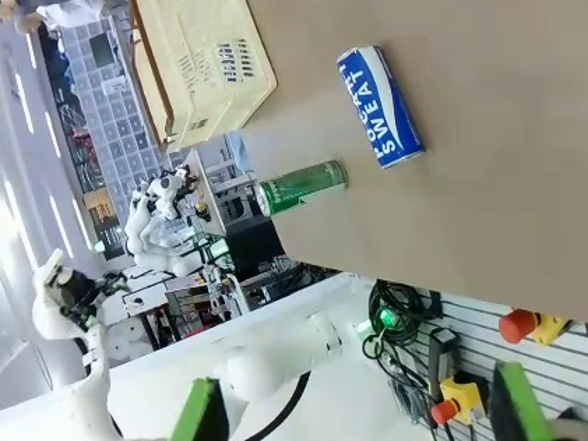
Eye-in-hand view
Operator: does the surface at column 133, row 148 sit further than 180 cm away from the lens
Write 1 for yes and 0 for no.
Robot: 1
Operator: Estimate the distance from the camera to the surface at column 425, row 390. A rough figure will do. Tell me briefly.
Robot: About 97 cm from the camera.
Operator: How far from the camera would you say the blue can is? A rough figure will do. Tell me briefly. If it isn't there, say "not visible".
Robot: Close to 51 cm.
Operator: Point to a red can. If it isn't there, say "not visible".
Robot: not visible
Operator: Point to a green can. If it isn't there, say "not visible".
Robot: column 299, row 184
